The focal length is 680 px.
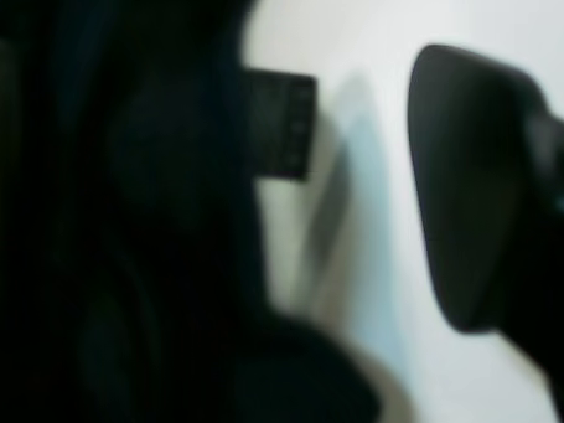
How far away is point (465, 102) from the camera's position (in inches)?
3.40

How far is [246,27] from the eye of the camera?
4.38 inches

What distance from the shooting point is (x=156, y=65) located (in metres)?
0.102

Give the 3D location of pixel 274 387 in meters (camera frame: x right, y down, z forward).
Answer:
(-0.002, 0.028, 0.112)

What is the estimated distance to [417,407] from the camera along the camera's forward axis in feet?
0.450

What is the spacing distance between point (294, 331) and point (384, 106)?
4.5 centimetres

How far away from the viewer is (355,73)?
0.128 m

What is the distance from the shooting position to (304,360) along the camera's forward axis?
118 millimetres

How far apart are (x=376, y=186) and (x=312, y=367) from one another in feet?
0.117

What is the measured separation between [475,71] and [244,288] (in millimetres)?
49

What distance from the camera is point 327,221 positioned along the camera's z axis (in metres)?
0.130

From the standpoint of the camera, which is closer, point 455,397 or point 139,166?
point 139,166

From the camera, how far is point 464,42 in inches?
5.14

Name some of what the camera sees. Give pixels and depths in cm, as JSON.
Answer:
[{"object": "T-shirt", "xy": [164, 218], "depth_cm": 10.5}]

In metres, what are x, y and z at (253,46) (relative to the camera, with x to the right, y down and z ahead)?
(-0.005, -0.028, 0.113)

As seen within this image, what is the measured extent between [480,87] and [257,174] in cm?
4.4
